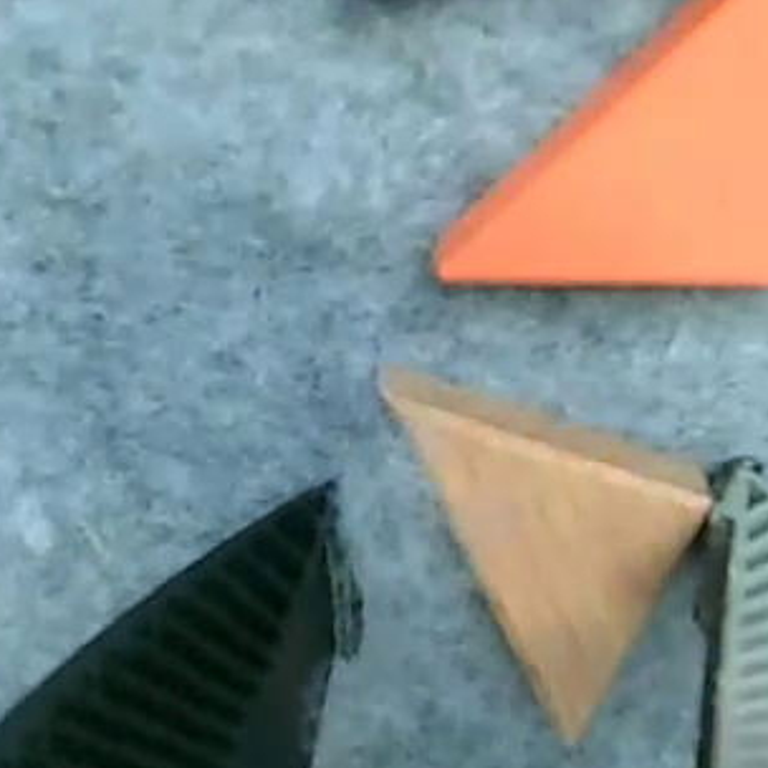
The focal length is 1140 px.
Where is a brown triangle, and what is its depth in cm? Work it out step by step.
Position in the image: (554, 524)
Edge pixels: (468, 560), (673, 458)
Size in pixels = √((673 − 468)² + (560 − 458)²) = 229 px
Real size ≈ 2.3 cm
Distance from the camera = focal length × real size / size in pixels = 1140 × 2.3 / 229 = 11.4 cm
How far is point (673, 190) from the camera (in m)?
0.092
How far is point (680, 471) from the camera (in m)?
0.111
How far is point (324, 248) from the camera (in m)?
0.104
